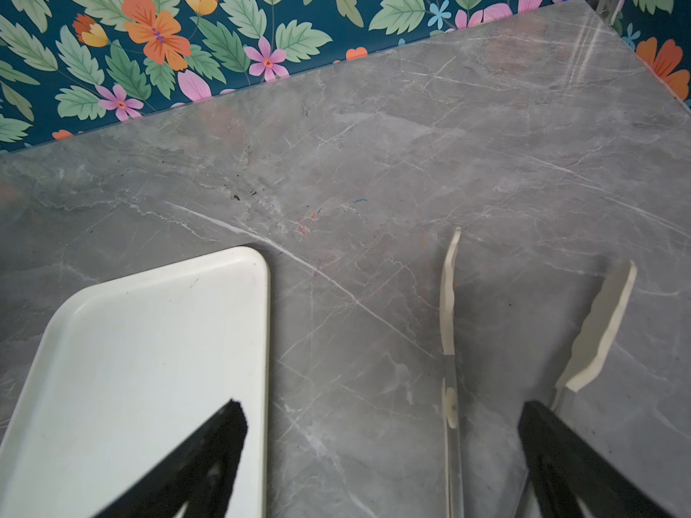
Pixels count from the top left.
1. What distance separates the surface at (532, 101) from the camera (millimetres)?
~281 millimetres
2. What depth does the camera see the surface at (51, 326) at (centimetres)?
~31.1 centimetres
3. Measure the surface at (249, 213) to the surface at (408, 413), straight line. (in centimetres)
~23.9 centimetres
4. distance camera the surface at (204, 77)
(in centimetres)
~46.0 centimetres
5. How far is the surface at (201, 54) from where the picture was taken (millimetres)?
~433 millimetres
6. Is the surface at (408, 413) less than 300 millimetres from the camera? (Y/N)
Y
